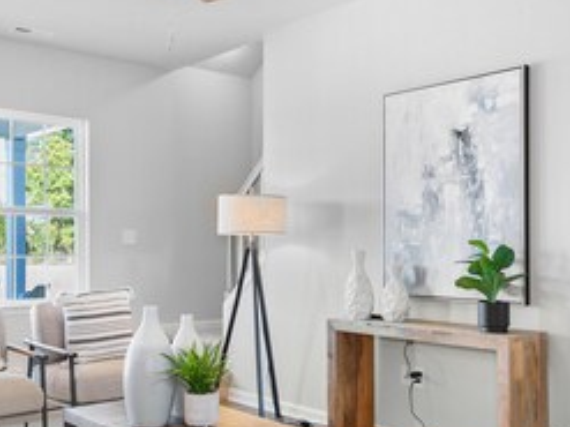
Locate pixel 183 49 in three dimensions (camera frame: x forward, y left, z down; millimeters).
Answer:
(5882, 812, -1291)

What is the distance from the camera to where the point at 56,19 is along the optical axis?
5.10m

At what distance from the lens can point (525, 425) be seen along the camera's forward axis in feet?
11.2

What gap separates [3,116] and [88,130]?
0.69m

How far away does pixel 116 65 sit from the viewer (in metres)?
6.20

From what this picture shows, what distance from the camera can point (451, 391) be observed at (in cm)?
413

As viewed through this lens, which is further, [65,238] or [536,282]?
[65,238]

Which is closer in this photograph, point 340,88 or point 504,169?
point 504,169

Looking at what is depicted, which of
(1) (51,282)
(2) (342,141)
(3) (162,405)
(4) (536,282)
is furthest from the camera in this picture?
(1) (51,282)

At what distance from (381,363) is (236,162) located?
125 inches

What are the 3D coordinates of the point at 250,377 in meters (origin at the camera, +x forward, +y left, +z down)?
(5.47, 0.26, 1.23)

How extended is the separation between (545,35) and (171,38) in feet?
9.27

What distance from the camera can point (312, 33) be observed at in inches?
198

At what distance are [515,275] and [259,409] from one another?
2066mm

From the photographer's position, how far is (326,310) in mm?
4873

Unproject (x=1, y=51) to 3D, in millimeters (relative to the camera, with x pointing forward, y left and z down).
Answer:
(5539, 2145, -1212)

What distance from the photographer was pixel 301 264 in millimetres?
5052

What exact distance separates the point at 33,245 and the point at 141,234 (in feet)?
3.15

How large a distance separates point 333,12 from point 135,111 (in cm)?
221

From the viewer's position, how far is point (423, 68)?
434cm

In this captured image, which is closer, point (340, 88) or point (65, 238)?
point (340, 88)

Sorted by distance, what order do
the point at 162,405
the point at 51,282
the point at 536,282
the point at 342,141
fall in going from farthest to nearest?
the point at 51,282
the point at 342,141
the point at 536,282
the point at 162,405

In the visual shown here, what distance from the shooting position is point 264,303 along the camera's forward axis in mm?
5088
